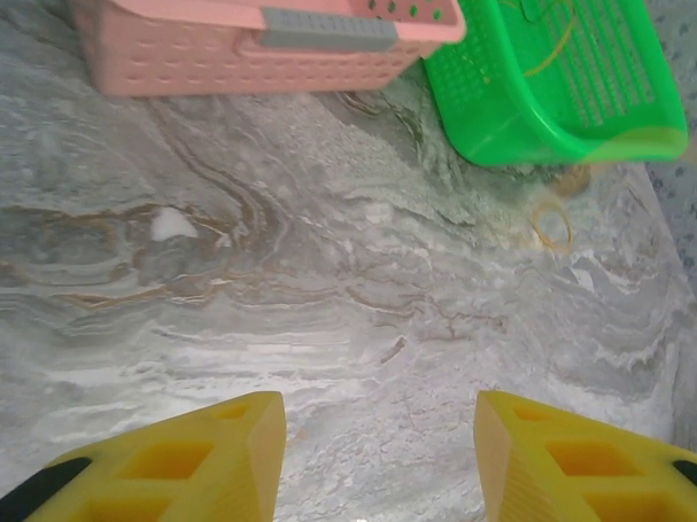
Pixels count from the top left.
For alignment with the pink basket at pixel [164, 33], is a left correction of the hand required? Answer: Yes
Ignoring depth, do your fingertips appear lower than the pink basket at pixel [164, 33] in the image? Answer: Yes.
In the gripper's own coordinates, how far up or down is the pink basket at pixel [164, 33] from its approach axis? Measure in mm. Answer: You'd move 72 mm up.
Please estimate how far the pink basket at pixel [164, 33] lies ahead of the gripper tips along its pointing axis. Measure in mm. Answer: About 139 mm along the axis.
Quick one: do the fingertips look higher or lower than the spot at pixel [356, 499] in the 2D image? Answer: In the 2D image, the fingertips appear higher than the spot at pixel [356, 499].
